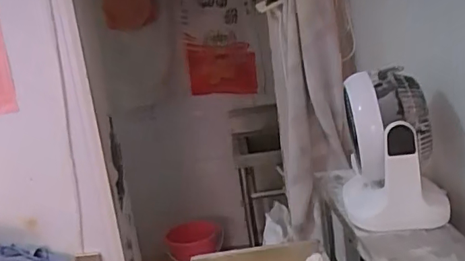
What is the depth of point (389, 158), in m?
0.855
